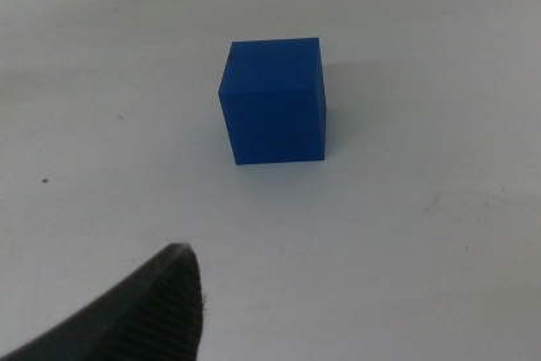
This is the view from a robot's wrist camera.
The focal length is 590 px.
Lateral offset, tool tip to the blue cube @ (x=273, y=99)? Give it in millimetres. left: 45 millimetres
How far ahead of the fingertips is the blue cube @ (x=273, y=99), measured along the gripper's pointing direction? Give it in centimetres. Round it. 19 centimetres
